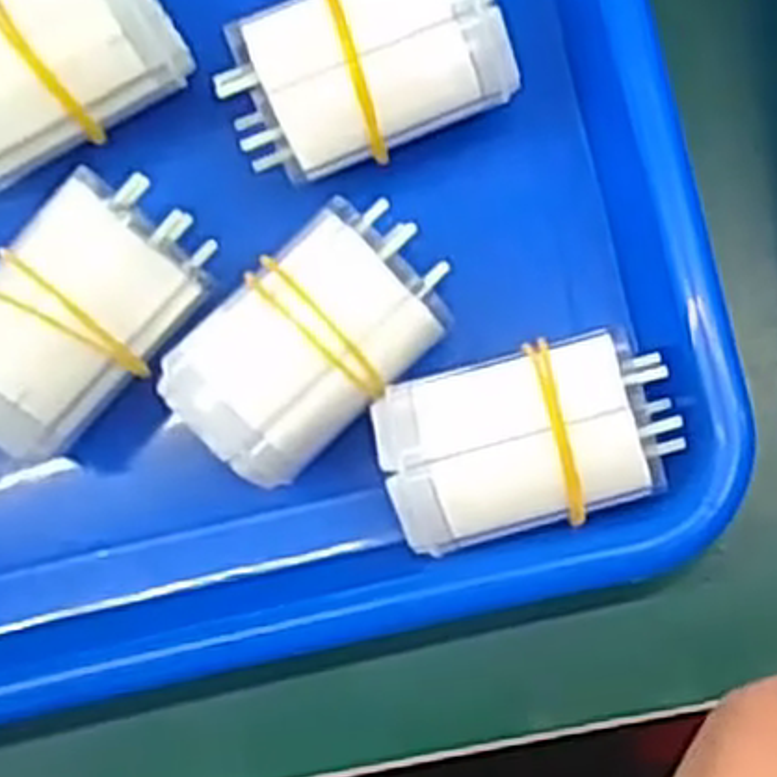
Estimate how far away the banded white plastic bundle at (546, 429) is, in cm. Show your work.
Edge pixels: (384, 483), (673, 402)
Actual size ~ 6.7 cm
Apparent size = sqrt((673 - 384)**2 + (483 - 402)**2) = 300 px
Focal length ~ 1340 px
Distance from the camera = focal length * actual size / apparent size = 1340 * 6.7 / 300 = 29.9 cm
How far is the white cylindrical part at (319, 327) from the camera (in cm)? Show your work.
Edge pixels: (192, 437), (414, 225)
Actual size ~ 6.9 cm
Apparent size = sqrt((414 - 192)**2 + (437 - 225)**2) = 307 px
Distance from the camera = focal length * actual size / apparent size = 1340 * 6.9 / 307 = 30.1 cm
